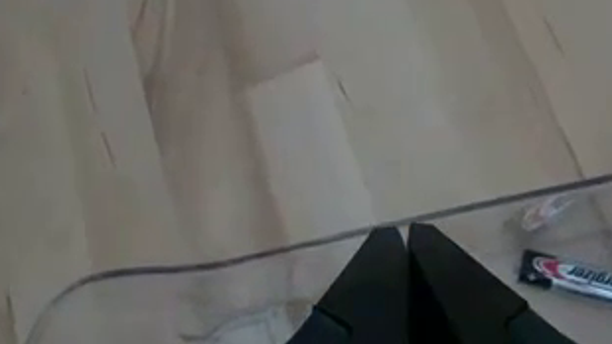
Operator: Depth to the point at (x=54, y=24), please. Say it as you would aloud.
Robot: Thirty-six centimetres
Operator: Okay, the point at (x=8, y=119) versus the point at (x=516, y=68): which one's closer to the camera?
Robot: The point at (x=516, y=68)
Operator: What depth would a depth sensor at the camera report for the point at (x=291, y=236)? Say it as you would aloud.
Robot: Thirty centimetres
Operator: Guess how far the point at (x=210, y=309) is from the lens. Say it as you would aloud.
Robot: Thirty centimetres
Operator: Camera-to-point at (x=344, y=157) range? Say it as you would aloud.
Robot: Thirty centimetres
